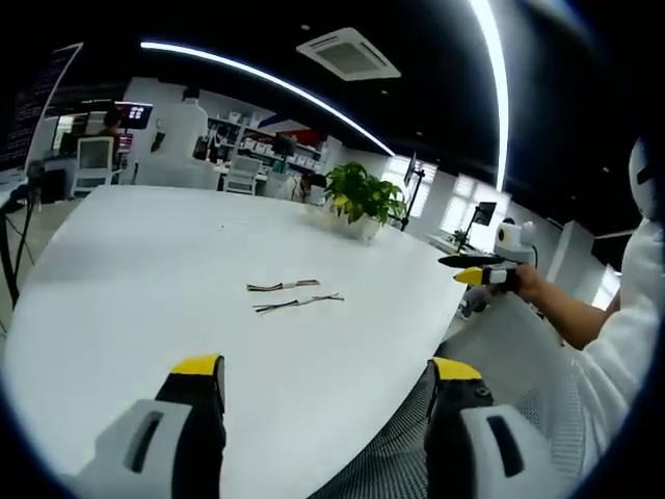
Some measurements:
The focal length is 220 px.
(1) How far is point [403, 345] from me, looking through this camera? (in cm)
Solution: 33.0 cm, roughly.
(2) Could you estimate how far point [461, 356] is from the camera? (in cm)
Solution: It's 30.6 cm away.
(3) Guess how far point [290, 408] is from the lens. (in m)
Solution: 0.172 m, roughly.
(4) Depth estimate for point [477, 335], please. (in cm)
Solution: The depth is 31.1 cm.
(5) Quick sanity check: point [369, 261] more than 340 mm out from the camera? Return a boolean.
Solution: True
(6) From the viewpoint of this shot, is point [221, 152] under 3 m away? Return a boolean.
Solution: False
